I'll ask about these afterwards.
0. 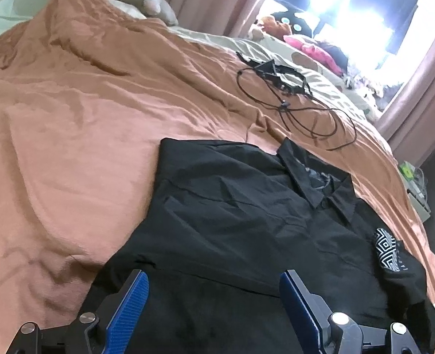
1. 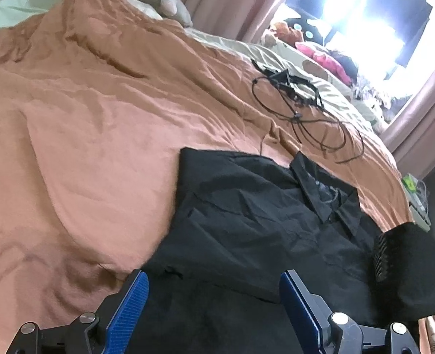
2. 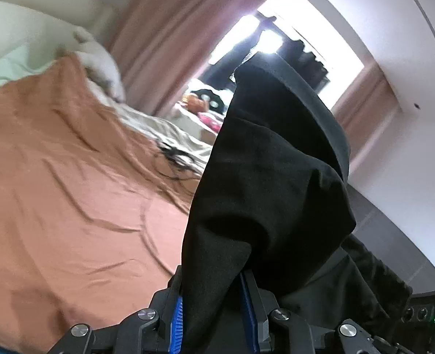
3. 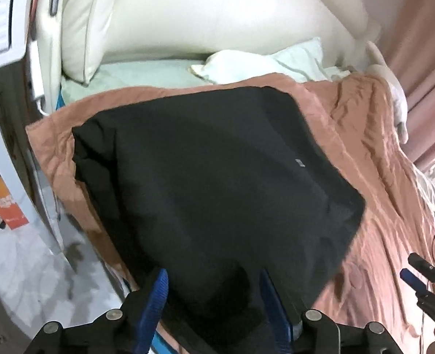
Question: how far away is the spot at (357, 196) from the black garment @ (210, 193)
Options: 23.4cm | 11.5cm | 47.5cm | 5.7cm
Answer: 23.4cm

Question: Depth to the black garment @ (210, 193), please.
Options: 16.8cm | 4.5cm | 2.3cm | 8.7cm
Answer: 16.8cm

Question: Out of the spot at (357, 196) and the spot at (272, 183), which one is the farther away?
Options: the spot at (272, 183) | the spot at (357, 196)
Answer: the spot at (357, 196)

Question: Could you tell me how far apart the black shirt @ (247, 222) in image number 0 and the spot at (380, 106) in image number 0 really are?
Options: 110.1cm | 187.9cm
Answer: 187.9cm

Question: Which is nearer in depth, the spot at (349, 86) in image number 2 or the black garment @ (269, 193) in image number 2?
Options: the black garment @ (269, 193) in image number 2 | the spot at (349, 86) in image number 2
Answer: the black garment @ (269, 193) in image number 2

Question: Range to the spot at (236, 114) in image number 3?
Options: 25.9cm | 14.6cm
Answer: 25.9cm

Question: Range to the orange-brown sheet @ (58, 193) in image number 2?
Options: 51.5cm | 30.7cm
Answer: 51.5cm

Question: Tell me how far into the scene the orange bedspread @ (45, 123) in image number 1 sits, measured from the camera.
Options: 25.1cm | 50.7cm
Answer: 25.1cm

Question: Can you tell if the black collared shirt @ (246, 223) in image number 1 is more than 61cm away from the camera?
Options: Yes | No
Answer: No

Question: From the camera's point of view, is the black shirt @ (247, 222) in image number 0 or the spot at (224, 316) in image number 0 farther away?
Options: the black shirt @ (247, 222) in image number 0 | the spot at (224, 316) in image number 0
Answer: the black shirt @ (247, 222) in image number 0

